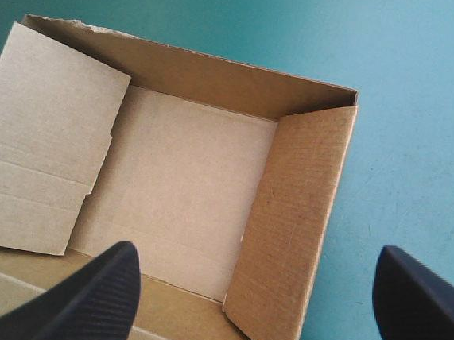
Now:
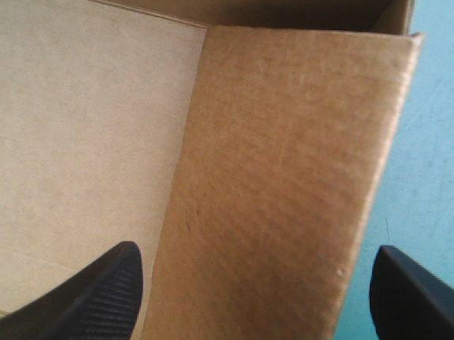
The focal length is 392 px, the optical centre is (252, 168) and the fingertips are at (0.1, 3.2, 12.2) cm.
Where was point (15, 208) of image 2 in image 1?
[162, 211]
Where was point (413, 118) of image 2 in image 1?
[379, 170]
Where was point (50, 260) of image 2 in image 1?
[177, 242]
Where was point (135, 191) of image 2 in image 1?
[230, 202]
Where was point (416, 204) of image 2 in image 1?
[384, 215]
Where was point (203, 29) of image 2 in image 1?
[274, 123]
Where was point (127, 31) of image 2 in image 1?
[236, 123]
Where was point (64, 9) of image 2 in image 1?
[206, 112]
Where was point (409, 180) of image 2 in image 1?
[379, 202]
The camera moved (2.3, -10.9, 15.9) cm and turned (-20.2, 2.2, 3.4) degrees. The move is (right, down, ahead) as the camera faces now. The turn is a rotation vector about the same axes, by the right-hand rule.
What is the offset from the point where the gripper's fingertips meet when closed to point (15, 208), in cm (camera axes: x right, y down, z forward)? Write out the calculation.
Same point in image 1: (162, 211)
Lens distortion: small
Without the rotation = (162, 211) rotated by (20.2, -2.2, -3.4) degrees = (142, 77)
Disparity in y = 77 − 208 = -131 px
Pixels from centre = 77 − 168 = -91 px
Depth = (focal length × move down − pixels from centre × move ahead) / disparity = (392 × (-10.9) − (-91) × 15.9) / (-131) = (-4272.8 − (-1446.9)) / (-131) = -2825.9 / (-131) = 21.6 cm
Right of the camera = (x − centre x) × depth / focal length = (15 − 252) × 21.6 / 392 = -13.1 cm
Down from the camera = (y − centre y) × depth / focal length = (208 − 168) × 21.6 / 392 = 2.2 cm
Offset = (right, down, depth) − fingertips = (-13.1, 2.2, 21.6) − (0.1, 3.2, 12.2) = (-13.2, -1.0, 9.4) cm
Would the fingertips close on that exact spot? no
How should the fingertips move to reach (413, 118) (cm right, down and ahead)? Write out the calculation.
Same point in image 1: (379, 170)
Lens distortion: small
Without the rotation = (379, 170) rotated by (20.2, -2.2, -3.4) degrees = (366, 19)
Disparity in y = 19 − 118 = -99 px
Pixels from centre = 19 − 168 = -149 px
Depth = (focal length × move down − pixels from centre × move ahead) / disparity = (392 × (-10.9) − (-149) × 15.9) / (-99) = (-4272.8 − (-2369.1)) / (-99) = -1903.7 / (-99) = 19.2 cm
Right of the camera = (x − centre x) × depth / focal length = (413 − 252) × 19.2 / 392 = 7.9 cm
Down from the camera = (y − centre y) × depth / focal length = (118 − 168) × 19.2 / 392 = -2.4 cm
Offset = (right, down, depth) − fingertips = (7.9, -2.4, 19.2) − (0.1, 3.2, 12.2) = (7.8, -5.6, 7.0) cm
Would the fingertips close on that exact spot? no
